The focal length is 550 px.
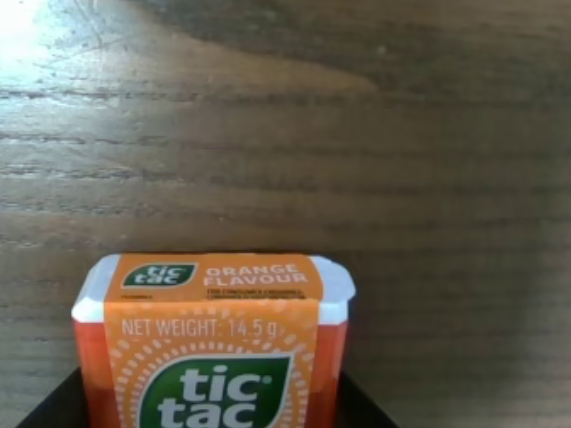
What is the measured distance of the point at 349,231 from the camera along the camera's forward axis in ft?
0.30

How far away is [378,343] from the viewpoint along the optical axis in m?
0.10

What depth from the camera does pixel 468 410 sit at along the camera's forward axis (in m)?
0.11

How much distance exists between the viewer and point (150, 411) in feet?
0.24

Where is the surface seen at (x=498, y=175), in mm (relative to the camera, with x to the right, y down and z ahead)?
(33, -6, 93)

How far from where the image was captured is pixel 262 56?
0.255 feet

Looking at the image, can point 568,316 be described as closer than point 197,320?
No

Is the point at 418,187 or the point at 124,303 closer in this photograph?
the point at 124,303

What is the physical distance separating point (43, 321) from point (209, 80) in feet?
0.16

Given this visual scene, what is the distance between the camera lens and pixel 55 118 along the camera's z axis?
7.5 cm

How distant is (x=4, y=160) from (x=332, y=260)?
0.178 ft

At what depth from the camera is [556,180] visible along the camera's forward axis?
95mm

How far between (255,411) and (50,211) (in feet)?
0.14

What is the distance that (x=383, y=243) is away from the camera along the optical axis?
0.309 ft

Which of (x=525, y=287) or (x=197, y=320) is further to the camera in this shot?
(x=525, y=287)

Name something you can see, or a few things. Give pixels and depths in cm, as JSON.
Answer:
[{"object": "orange candy box", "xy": [211, 386], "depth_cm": 7.4}]

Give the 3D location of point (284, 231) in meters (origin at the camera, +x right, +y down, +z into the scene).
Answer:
(0.000, 0.003, 0.090)

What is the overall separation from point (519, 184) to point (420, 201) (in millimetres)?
16
